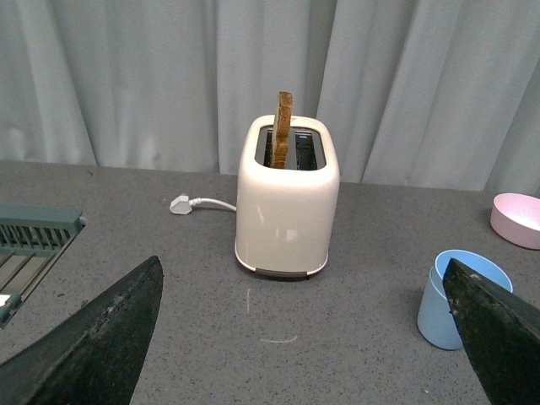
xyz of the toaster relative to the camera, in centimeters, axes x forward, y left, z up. (40.6, -1.9, 0.1)
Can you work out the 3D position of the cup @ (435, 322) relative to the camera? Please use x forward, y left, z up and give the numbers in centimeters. (38.5, -19.2, -13.3)
